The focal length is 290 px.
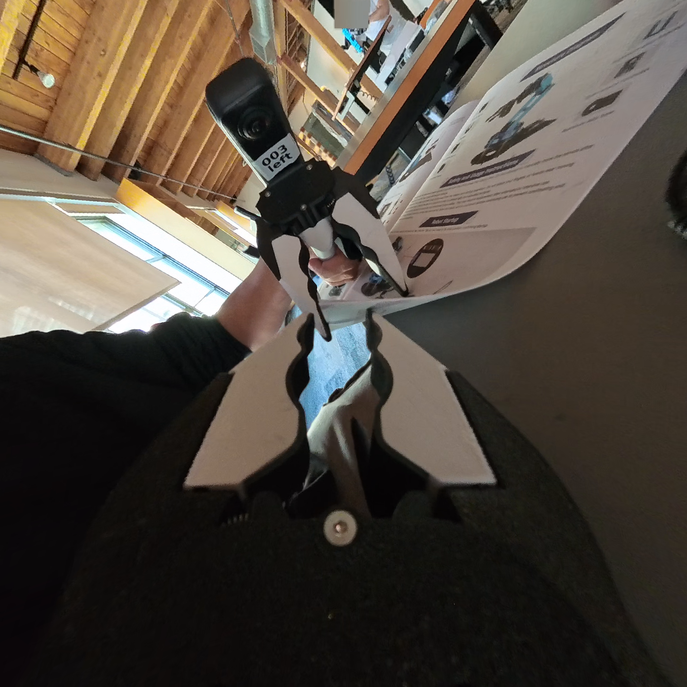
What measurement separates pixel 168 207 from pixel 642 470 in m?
5.033

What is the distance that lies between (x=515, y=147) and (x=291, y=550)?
0.251m

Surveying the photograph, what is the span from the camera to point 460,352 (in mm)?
136

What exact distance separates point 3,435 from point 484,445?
0.344 m

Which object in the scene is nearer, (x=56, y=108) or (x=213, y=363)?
(x=213, y=363)

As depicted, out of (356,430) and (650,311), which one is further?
(356,430)

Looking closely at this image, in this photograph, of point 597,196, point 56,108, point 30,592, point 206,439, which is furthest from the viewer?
point 56,108

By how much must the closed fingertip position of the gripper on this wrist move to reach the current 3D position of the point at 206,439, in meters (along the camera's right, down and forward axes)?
(-0.033, 0.039, -0.080)

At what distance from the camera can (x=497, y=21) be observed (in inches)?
137.25

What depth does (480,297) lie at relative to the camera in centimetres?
14.5

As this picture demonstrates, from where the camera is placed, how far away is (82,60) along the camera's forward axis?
306.5 cm

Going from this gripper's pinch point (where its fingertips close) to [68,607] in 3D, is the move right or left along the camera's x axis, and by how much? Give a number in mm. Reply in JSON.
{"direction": "left", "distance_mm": 43}

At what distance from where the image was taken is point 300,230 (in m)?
0.252

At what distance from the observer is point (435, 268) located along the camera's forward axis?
19.4 centimetres

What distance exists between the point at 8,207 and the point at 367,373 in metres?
3.611

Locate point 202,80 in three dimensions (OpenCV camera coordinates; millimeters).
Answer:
(-2218, -4135, 4528)

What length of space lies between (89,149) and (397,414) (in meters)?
5.591

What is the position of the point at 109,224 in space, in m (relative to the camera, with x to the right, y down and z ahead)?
(-3.083, -1.564, 3.800)

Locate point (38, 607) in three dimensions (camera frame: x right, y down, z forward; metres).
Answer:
(-0.178, 0.154, 0.168)

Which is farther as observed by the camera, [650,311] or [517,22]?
[517,22]

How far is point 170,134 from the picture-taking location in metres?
4.997

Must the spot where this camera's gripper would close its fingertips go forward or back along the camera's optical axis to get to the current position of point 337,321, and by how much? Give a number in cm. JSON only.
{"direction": "forward", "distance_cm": 8.3}

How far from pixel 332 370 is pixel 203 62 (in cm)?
579.0

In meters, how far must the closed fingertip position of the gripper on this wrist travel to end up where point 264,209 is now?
0.159

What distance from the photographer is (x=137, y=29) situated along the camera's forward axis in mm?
3402

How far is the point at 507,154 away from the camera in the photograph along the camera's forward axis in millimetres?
197

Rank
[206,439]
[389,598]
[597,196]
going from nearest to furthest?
[389,598] → [206,439] → [597,196]
